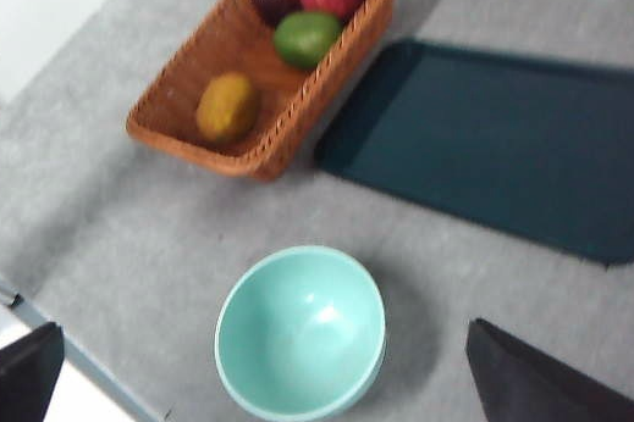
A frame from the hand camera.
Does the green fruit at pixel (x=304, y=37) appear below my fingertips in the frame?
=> No.
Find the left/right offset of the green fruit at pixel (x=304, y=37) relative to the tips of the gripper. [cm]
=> That's 4 centimeters right.
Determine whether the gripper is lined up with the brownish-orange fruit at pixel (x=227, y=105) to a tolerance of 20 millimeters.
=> no
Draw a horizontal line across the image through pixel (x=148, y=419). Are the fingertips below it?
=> No.
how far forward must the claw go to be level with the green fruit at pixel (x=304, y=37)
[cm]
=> Around 44 centimeters to go.
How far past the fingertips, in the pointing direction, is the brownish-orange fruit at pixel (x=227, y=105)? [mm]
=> That'd be 413 millimeters.
